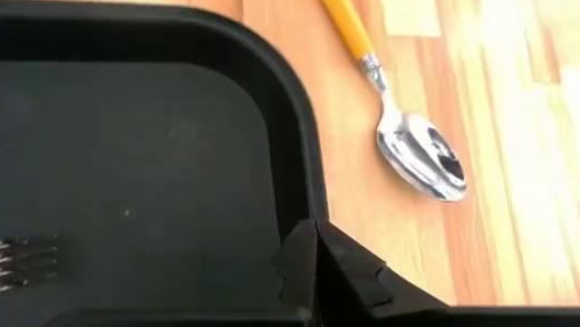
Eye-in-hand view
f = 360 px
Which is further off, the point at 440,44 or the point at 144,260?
the point at 440,44

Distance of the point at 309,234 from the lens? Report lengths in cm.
9.3 centimeters

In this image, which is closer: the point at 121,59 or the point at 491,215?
the point at 121,59

